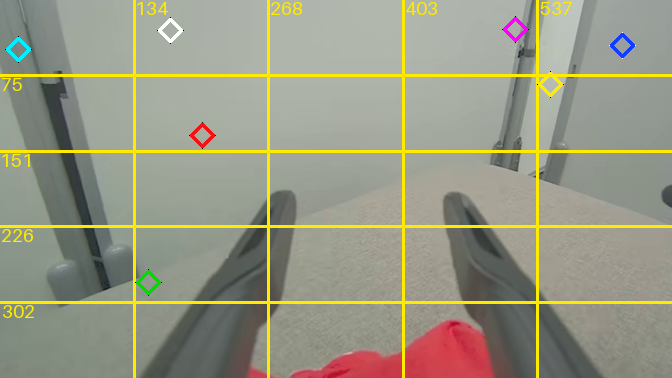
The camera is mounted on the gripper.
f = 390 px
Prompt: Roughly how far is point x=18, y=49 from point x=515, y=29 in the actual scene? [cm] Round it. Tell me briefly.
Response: Around 105 cm.

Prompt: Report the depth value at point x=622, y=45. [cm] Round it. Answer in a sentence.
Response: Its depth is about 103 cm.

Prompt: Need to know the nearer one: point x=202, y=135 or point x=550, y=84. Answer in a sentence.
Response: The nearer one is point x=202, y=135.

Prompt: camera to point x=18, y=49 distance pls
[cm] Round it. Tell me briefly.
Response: Around 47 cm.

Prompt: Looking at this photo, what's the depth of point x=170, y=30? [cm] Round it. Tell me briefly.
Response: About 55 cm.

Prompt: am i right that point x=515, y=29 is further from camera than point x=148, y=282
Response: Yes

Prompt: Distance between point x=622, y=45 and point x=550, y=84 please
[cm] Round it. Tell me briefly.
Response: Just about 23 cm.

